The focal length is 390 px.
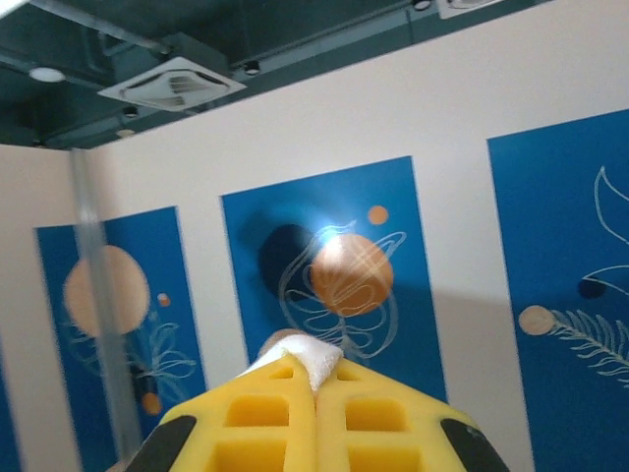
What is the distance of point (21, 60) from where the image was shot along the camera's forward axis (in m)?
2.932

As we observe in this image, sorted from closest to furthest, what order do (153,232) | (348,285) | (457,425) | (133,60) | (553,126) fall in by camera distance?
1. (457,425)
2. (553,126)
3. (348,285)
4. (153,232)
5. (133,60)

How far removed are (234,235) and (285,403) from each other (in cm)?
78.5

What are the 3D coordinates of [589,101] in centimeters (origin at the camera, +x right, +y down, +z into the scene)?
(41.4, -20.1, 57.2)

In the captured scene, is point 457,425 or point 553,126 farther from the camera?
point 553,126

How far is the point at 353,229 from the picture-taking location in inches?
28.93

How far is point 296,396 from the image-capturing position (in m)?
0.071

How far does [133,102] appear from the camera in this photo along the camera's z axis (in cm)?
354.8

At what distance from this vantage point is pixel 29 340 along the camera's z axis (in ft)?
2.702

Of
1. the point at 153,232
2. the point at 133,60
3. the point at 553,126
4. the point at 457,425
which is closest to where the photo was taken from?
the point at 457,425

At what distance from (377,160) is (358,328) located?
32.1 cm

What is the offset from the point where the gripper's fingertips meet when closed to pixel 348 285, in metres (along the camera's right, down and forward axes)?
(0.068, 0.062, 0.655)

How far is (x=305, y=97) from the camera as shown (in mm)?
747

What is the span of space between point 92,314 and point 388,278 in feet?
2.438

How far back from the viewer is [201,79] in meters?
3.249

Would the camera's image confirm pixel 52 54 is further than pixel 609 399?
Yes

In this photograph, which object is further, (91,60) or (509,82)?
(91,60)

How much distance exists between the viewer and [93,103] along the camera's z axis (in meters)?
4.004

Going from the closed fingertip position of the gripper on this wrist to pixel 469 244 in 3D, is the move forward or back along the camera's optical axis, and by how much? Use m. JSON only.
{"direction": "forward", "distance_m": 0.564}

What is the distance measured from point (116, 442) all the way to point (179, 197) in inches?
25.67

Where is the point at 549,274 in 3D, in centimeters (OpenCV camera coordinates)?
(38.1, 6.2, 61.5)

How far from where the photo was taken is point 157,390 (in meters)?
0.966

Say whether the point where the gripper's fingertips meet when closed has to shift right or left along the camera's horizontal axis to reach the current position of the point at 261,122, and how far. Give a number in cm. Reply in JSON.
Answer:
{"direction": "left", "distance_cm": 10.5}

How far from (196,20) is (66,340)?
2964 mm

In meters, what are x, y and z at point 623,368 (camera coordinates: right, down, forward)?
(0.479, 0.204, 0.589)

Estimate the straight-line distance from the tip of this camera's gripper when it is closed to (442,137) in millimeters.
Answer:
638

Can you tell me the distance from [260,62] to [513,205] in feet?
10.500
